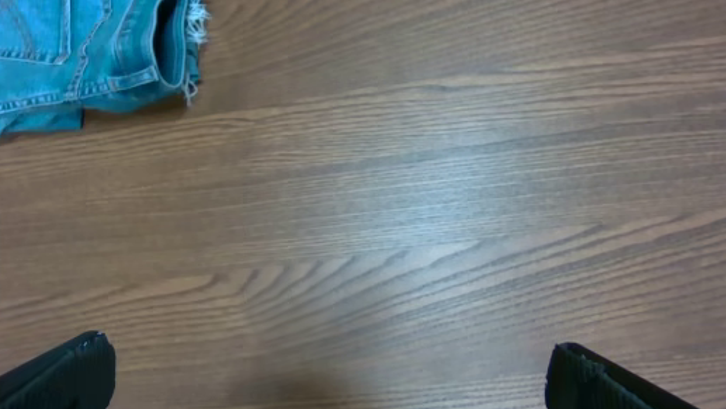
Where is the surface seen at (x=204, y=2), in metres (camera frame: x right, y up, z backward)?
(-0.173, 0.220, -0.482)

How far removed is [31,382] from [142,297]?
0.40m

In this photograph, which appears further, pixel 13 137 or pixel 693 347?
pixel 13 137

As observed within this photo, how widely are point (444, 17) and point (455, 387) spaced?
356 mm

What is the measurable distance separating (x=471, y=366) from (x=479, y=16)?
339 mm

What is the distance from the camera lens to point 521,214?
1.414ft

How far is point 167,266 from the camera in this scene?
0.43 meters

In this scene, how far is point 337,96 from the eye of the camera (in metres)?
0.46

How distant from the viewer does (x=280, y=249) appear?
433mm

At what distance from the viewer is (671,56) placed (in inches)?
17.78

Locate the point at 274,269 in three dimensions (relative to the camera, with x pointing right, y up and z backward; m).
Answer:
(-0.084, -0.061, -0.430)

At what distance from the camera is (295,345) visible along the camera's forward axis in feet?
1.37

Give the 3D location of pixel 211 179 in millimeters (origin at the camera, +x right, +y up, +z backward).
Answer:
(-152, 25, -447)

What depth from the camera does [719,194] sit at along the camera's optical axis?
1.404 ft

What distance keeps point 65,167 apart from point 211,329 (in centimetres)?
23.2

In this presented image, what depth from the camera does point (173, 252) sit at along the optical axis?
436 mm

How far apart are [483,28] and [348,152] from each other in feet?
0.61

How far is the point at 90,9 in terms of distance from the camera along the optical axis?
16.62 inches

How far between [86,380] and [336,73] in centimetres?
41.4

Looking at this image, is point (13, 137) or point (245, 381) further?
point (13, 137)

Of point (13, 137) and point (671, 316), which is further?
point (13, 137)
